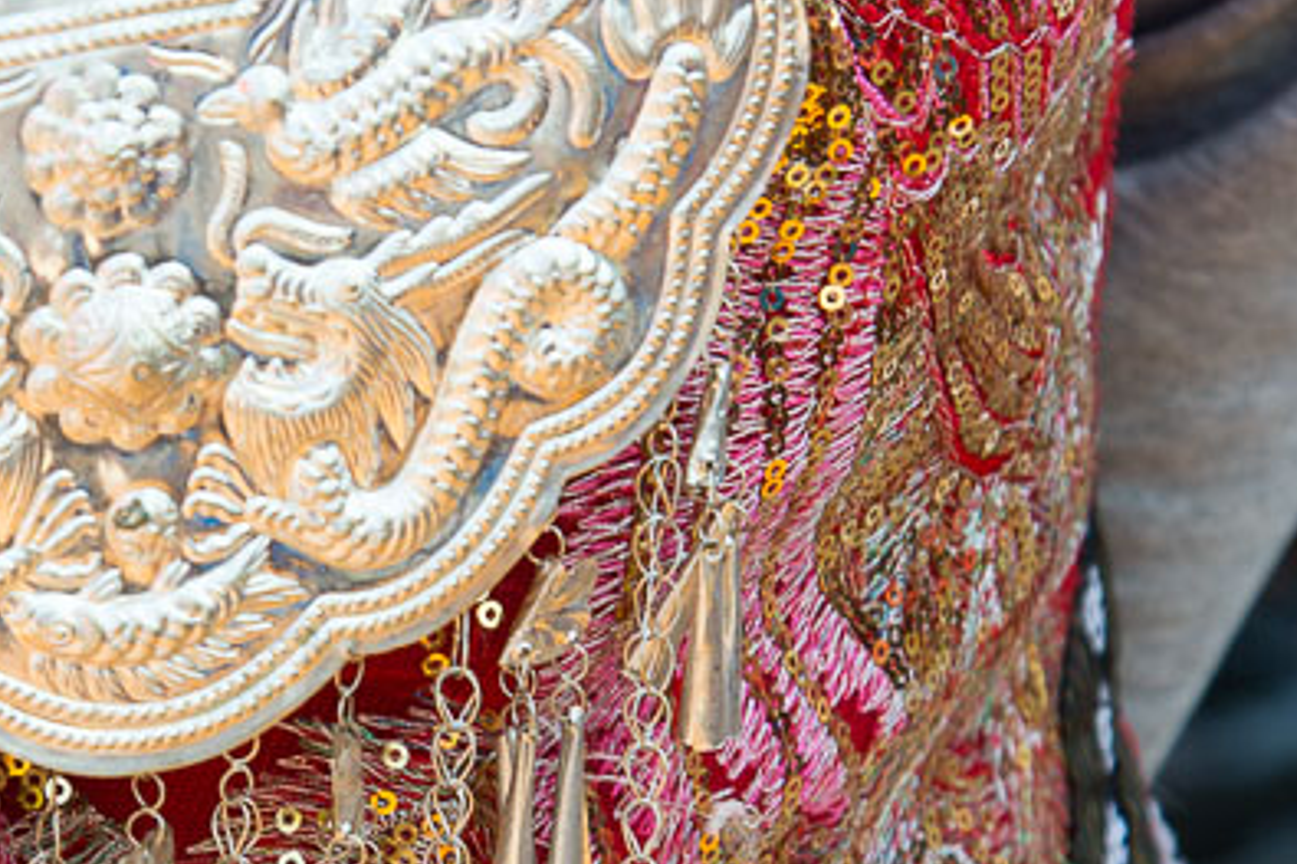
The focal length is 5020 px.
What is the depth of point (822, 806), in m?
0.686
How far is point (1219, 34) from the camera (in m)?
0.860
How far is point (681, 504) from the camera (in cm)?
64.4
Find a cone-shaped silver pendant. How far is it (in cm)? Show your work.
Pixel: (714, 642)
Opposite edges: (704, 750), (720, 523)
Apparent size = √((720 − 704)² + (750 − 523)²) = 228 px
Real size ≈ 2.9 cm
Depth = focal length × real size ÷ apparent size = 5020 × 2.9 ÷ 228 = 63.9 cm
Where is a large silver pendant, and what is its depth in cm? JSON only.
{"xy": [83, 261], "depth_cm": 59.3}
